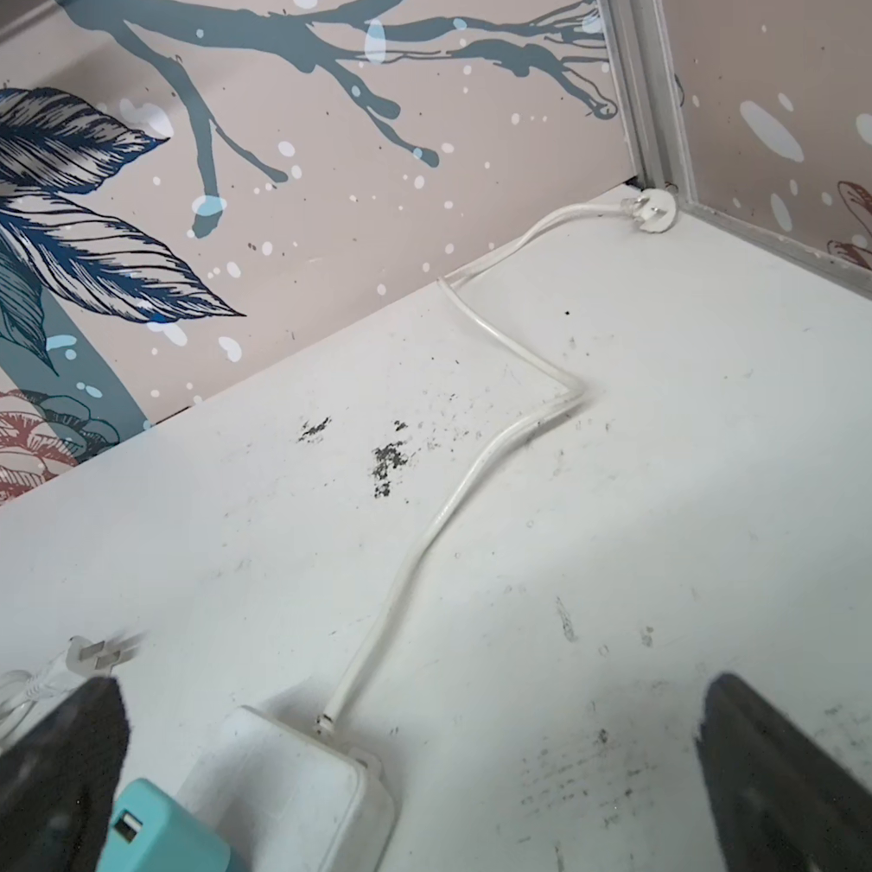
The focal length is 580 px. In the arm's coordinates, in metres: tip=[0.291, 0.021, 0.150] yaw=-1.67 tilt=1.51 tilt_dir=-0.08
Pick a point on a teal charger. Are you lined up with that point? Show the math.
Teal charger: pixel (170, 856)
Going straight down, the gripper lands: below the image
Error right in the image: about -0.106 m
Error up in the image: about 0.024 m
Image right, in the arm's axes = (cos(yaw), sin(yaw)) = (cos(-1.67), sin(-1.67)) = (-0.099, -0.995)
Image up, in the arm's axes = (-sin(yaw), cos(yaw)) = (0.995, -0.099)
Move = error right * image right + error up * image up = -0.106 * (-0.099, -0.995) + 0.024 * (0.995, -0.099) = (0.034, 0.103) m
New position = tip + move = (0.291, 0.021) + (0.034, 0.103) = (0.325, 0.124) m
Distance to move = sqrt(0.034^2 + 0.103^2) = 0.108 m
Lined up (within 0.02 m)? 0.108 >= 0.02, so no
